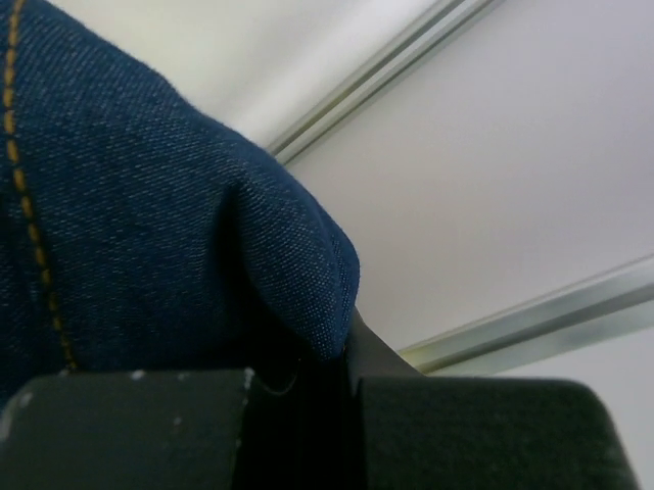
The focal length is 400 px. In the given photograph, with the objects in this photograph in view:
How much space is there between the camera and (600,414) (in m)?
0.032

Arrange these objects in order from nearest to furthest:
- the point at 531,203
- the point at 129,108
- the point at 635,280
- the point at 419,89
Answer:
the point at 129,108, the point at 635,280, the point at 531,203, the point at 419,89

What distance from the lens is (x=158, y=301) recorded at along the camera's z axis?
0.285 feet

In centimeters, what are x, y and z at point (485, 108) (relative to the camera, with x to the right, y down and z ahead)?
(15.5, -14.0, 39.9)

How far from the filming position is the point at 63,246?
79 millimetres

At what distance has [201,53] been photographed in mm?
370

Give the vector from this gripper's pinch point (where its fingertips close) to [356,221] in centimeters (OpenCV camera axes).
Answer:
(3.1, -5.0, 33.9)

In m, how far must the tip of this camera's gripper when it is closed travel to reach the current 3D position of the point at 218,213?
0.073

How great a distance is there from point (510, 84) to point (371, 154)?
165mm

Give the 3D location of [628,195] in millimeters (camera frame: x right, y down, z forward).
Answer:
(243, -43, 323)

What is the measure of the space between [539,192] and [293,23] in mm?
280

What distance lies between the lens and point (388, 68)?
44.3cm

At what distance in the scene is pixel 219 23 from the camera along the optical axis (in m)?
0.347

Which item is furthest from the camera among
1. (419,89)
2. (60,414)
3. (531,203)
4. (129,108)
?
(419,89)

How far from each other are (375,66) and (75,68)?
42.6cm

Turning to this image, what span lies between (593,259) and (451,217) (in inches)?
5.24

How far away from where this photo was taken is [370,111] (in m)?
0.480

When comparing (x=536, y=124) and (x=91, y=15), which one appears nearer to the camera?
(x=91, y=15)

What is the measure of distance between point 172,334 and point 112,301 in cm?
1.5

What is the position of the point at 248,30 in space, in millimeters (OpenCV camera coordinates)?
(-76, -201, 366)

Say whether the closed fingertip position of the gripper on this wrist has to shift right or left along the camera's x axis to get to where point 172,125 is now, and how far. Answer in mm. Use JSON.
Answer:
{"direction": "left", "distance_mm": 31}

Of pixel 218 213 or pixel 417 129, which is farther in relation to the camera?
pixel 417 129

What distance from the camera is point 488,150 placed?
0.397 metres

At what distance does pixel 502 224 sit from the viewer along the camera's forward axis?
1.256 feet

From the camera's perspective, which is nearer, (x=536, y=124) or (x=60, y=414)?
(x=60, y=414)

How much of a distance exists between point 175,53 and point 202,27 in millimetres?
36

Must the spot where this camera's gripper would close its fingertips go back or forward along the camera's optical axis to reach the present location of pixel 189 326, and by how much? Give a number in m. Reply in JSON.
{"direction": "back", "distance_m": 0.058}
